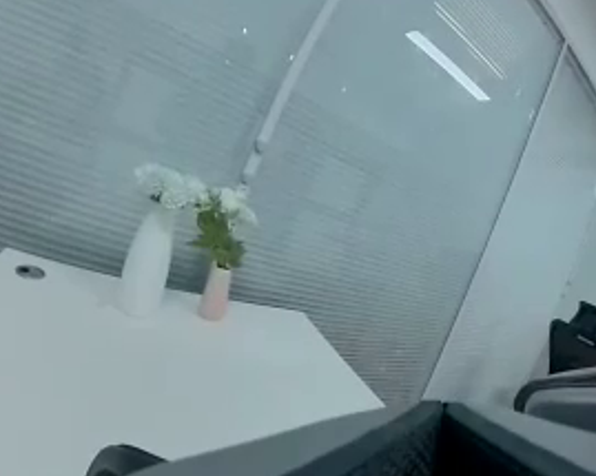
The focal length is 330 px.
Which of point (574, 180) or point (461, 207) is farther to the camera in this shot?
point (574, 180)

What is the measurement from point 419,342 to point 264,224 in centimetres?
82.0

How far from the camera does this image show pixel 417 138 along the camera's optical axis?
1055 mm

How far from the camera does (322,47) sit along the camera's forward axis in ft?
2.924

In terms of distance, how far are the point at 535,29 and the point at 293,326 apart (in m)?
1.532

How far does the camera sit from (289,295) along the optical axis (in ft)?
3.472

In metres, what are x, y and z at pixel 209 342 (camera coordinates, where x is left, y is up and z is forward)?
(0.186, -0.206, 0.706)

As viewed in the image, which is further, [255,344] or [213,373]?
[255,344]

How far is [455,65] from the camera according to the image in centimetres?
101.8

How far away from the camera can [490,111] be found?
1113 mm

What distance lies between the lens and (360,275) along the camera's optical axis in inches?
44.24

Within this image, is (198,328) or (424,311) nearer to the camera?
(198,328)

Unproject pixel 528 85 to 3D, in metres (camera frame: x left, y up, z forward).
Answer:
(-0.935, 0.700, 1.135)

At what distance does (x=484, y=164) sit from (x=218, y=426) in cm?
123.8

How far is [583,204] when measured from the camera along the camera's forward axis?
4.979 feet

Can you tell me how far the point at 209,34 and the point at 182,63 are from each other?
0.310ft

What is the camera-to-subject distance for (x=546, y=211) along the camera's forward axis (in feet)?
4.570

